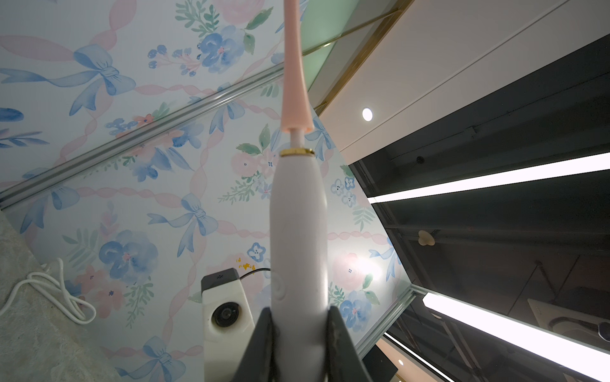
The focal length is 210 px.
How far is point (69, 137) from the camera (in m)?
0.527
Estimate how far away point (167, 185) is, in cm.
67.5
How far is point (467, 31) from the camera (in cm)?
117.4
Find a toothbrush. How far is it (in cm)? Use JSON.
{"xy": [297, 208], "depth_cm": 7.3}
